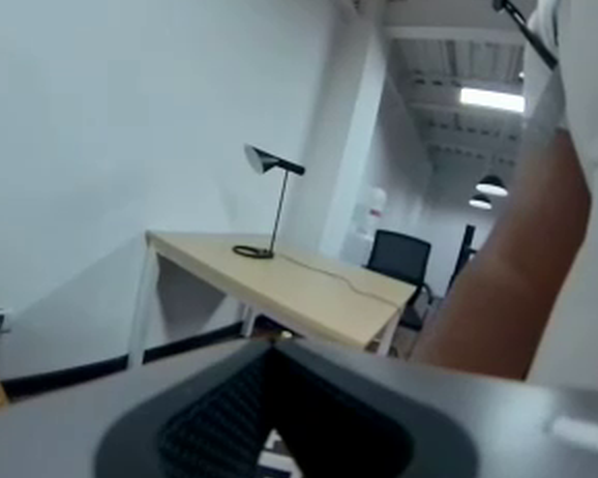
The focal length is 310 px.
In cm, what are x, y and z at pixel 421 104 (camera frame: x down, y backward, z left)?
(-174.8, -390.2, -169.4)

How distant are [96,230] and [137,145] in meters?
0.363

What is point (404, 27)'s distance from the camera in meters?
2.076

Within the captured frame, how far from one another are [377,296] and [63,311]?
1.199 m

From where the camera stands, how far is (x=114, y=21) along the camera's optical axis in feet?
2.542

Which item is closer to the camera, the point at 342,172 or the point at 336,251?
the point at 342,172

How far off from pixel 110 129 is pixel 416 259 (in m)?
2.191

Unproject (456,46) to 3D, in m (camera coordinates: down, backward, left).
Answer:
(-1.819, -2.634, -1.631)

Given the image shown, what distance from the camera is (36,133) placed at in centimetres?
70.8

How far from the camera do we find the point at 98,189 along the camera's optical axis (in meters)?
0.960

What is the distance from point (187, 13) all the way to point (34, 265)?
113.7cm

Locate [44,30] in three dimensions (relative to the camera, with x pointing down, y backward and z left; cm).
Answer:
(-60.9, -60.1, 74.5)

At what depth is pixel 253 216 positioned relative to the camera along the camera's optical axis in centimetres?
181.1

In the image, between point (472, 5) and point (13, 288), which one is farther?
point (472, 5)

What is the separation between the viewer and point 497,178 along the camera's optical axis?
4584mm

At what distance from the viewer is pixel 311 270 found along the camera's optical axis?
4.480 ft

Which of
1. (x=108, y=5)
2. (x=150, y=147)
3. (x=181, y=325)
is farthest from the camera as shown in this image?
(x=181, y=325)

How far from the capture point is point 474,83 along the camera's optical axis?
326.3cm

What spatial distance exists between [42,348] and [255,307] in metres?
0.862

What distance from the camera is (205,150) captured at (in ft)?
4.388

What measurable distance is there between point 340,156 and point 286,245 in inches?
30.68

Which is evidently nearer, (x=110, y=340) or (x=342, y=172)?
(x=110, y=340)

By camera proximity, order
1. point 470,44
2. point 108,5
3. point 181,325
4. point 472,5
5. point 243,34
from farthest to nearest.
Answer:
1. point 470,44
2. point 472,5
3. point 181,325
4. point 243,34
5. point 108,5
